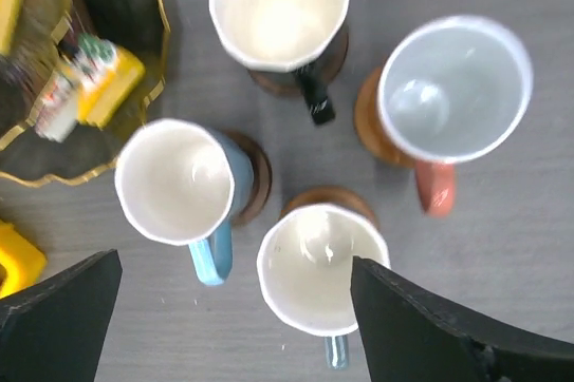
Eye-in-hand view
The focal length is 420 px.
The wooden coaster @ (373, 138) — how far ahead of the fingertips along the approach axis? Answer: 19.1 centimeters.
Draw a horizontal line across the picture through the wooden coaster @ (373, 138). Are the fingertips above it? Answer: Nope.
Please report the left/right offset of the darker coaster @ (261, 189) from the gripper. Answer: Right: 2.1 centimeters.
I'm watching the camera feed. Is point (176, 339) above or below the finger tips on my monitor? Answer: Below.
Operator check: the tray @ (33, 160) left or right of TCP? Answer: Left.
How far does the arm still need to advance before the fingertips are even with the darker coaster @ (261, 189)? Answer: 17.6 centimeters.
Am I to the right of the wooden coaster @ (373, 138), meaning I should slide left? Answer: Nope.
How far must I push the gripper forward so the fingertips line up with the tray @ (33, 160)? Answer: 21.3 centimeters.
